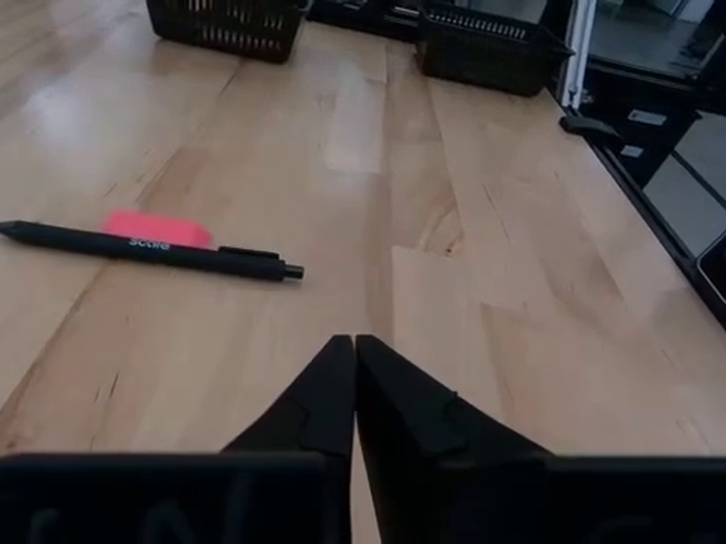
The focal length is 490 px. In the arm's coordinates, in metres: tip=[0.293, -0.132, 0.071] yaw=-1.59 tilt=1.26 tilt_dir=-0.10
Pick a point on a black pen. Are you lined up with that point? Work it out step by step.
Black pen: at (145, 251)
Spot straight below the gripper: (290, 524)
Error right in the image ≈ -0.076 m
Error up in the image ≈ 0.115 m
Image right, in the arm's axes = (cos(yaw), sin(yaw)) = (cos(-1.59), sin(-1.59)) = (-0.019, -1.000)
Image up, in the arm's axes = (-sin(yaw), cos(yaw)) = (1.000, -0.019)
Move = error right × image right + error up × image up = -0.076 × (-0.019, -1.000) + 0.115 × (1.000, -0.019) = (0.116, 0.074) m
New position = tip + move = (0.293, -0.132) + (0.116, 0.074) = (0.409, -0.058) m
Distance to move = √(0.116² + 0.074²) = 0.138 m
Lined up (within 0.02 m)? 0.138 ≥ 0.02, so no
